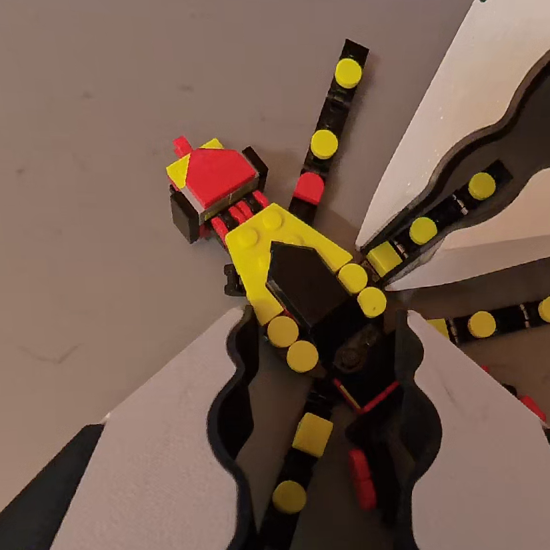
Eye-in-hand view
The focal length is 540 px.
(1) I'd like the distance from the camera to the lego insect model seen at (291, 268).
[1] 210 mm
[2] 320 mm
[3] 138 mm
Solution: [3]
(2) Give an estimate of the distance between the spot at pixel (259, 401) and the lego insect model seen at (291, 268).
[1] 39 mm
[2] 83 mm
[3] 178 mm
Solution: [1]
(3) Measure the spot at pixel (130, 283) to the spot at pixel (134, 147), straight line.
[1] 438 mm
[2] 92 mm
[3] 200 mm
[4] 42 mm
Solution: [4]
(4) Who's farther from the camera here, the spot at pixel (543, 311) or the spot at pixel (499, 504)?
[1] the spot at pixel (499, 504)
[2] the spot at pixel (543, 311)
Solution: [2]
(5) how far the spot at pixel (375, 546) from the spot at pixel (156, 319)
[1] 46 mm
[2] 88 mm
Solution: [2]
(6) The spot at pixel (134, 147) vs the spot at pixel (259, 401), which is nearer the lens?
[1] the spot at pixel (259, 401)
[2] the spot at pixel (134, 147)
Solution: [1]
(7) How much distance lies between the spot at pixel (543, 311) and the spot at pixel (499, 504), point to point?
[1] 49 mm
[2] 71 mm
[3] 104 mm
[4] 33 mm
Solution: [3]
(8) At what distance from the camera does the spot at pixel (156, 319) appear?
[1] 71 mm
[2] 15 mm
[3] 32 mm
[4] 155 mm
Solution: [4]
